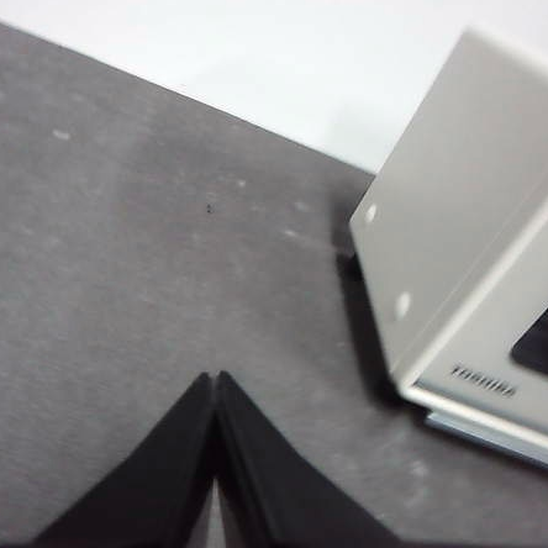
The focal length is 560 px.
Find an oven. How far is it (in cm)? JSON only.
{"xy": [484, 238], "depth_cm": 29.1}
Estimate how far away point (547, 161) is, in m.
0.266
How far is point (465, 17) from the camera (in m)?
0.638
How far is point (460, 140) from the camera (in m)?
0.354
